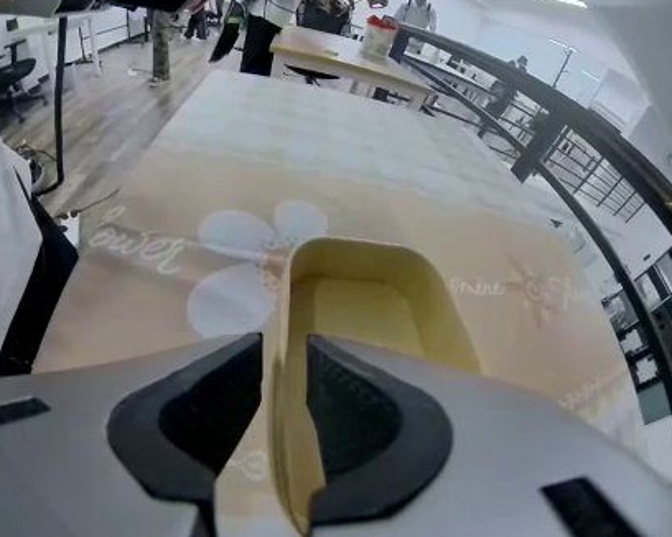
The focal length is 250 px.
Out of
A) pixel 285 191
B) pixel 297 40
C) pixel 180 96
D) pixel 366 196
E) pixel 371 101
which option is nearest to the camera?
pixel 285 191

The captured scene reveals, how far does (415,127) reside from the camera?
54.4cm

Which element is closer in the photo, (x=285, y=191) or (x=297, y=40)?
(x=285, y=191)

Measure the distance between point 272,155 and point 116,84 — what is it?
9.694 ft

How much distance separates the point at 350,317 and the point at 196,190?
20.8 cm

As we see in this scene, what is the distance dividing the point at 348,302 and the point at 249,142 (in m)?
0.27

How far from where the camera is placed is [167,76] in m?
1.74

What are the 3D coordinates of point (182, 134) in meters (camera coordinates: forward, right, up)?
(0.278, -0.220, 0.189)

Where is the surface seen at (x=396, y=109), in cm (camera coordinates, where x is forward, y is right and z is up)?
(58.3, 17.8, 41.4)

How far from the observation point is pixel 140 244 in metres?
0.18

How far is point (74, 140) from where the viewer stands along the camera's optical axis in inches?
39.40

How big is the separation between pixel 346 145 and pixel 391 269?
0.27 meters

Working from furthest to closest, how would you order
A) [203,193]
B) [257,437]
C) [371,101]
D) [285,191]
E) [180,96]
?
[180,96] > [371,101] > [285,191] > [203,193] > [257,437]

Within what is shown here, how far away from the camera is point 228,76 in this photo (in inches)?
17.00

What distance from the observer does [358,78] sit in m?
0.91

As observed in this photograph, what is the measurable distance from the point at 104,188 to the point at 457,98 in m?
1.97

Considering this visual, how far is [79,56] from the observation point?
132.9 cm

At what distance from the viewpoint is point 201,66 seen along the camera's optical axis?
7.158ft

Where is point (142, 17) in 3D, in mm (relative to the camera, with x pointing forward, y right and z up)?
(2007, -3162, 4171)

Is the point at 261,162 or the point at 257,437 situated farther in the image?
the point at 261,162

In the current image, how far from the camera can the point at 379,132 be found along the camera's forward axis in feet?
1.50

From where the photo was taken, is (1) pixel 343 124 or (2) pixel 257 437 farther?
(1) pixel 343 124

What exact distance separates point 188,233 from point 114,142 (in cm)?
183.4
